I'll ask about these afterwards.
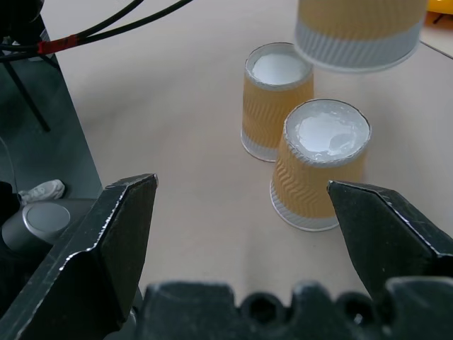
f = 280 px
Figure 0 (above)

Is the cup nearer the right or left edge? Right.
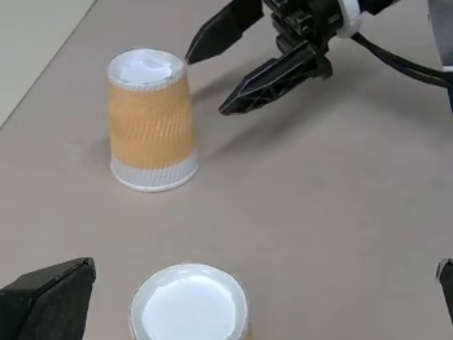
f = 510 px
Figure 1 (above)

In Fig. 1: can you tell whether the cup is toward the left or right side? Left.
